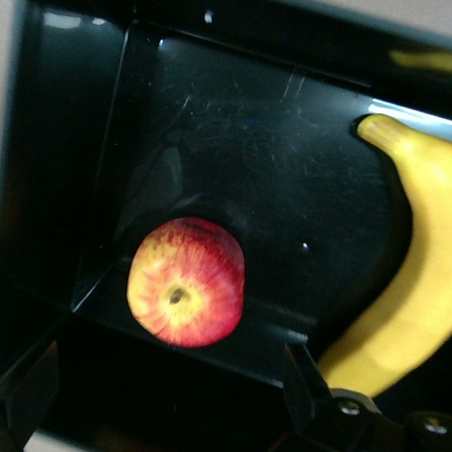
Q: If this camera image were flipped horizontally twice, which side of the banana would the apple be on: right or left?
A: Left
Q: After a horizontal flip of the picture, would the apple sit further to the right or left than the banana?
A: Right
